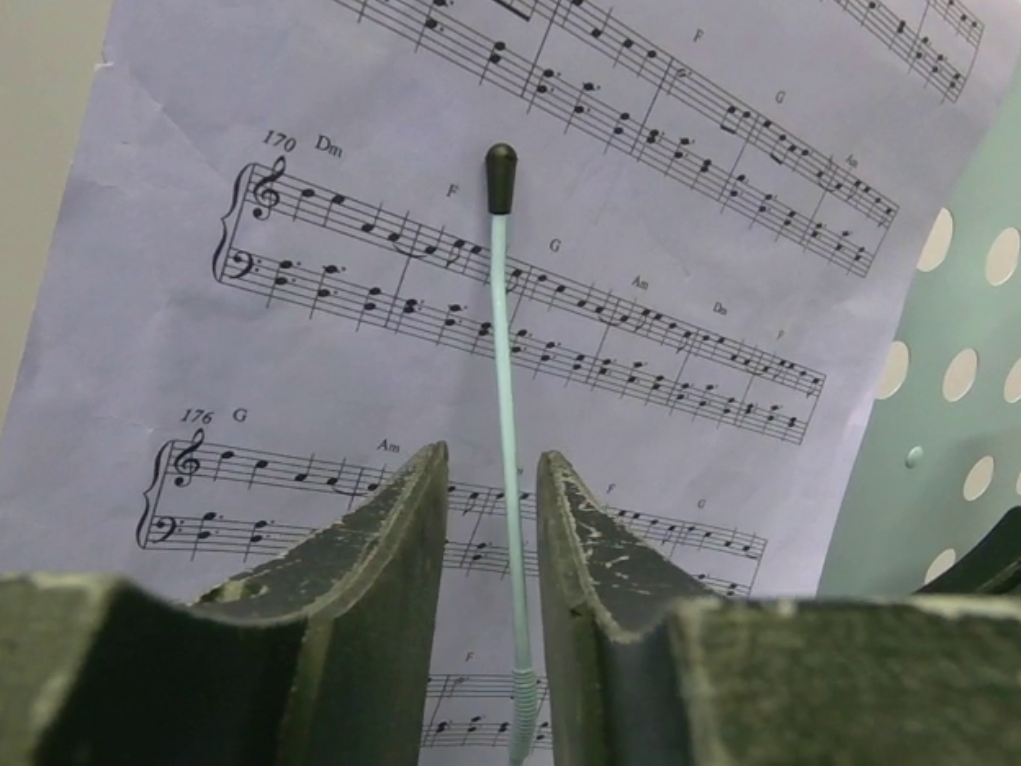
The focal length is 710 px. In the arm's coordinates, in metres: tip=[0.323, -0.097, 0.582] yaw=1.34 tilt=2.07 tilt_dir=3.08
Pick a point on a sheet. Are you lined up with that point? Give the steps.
Sheet: at (740, 120)
Spot straight below the gripper: (491, 460)
Error right in the image ~ 0.034 m
Error up in the image ~ 0.040 m
Image right, in the arm's axes = (cos(yaw), sin(yaw)) = (cos(1.34), sin(1.34)) = (0.229, 0.973)
Image up, in the arm's axes = (-sin(yaw), cos(yaw)) = (-0.973, 0.229)
Move = error right * image right + error up * image up = 0.034 * (0.229, 0.973) + 0.040 * (-0.973, 0.229) = (-0.031, 0.042) m
Goal = tip + move = (0.323, -0.097) + (-0.031, 0.042) = (0.292, -0.055) m
Length of the move = sqrt((-0.031)**2 + 0.042**2) = 0.052 m
Lined up (within 0.02 m)? 0.052 >= 0.02, so no
